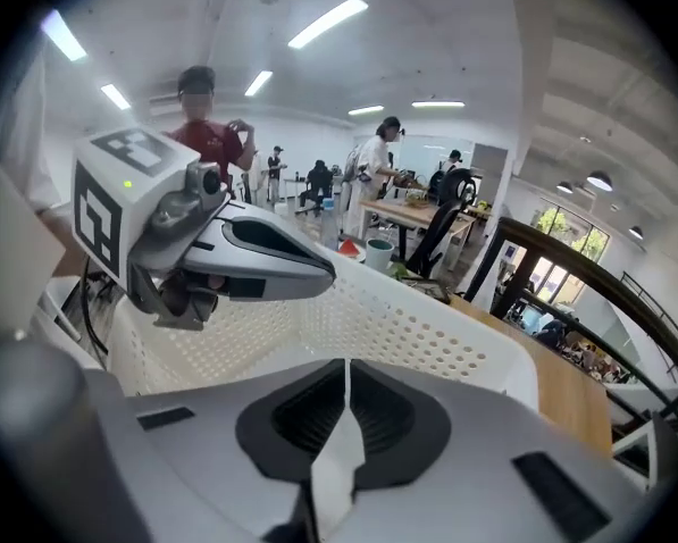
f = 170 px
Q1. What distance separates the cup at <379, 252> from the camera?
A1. 47.1 cm

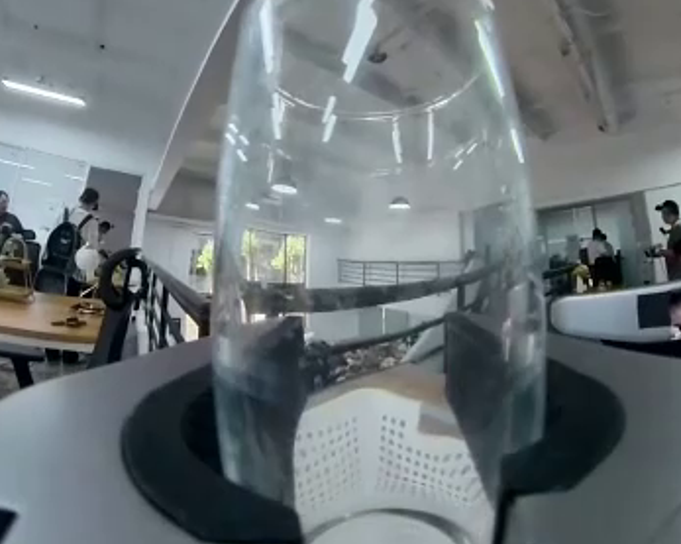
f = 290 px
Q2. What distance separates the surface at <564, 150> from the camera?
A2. 450.5 cm

